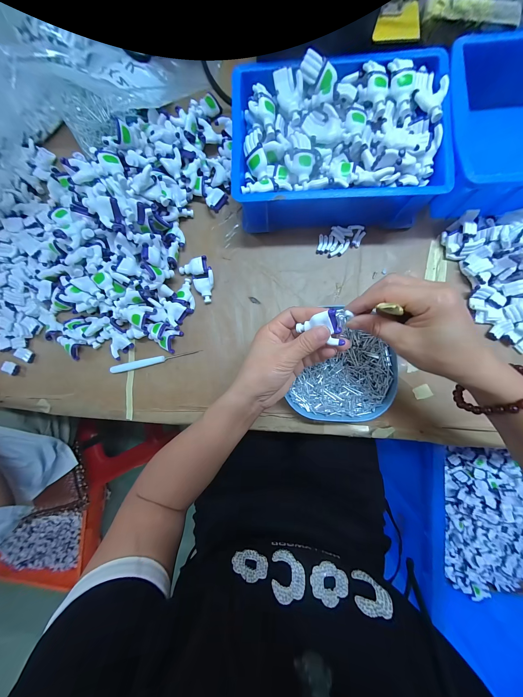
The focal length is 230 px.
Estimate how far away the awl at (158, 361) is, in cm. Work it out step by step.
Endpoints: (109, 371), (198, 351)
Actual size ~ 13.7 cm
Apparent size = sqrt((198 - 109)**2 + (371 - 351)**2) = 91 px
Depth = focal length * actual size / apparent size = 230 * 13.7 / 91 = 34.6 cm
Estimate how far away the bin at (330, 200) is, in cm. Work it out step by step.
Endpoints: (231, 141), (452, 140)
Actual size ~ 27.5 cm
Apparent size = sqrt((452 - 231)**2 + (141 - 140)**2) = 221 px
Depth = focal length * actual size / apparent size = 230 * 27.5 / 221 = 28.6 cm
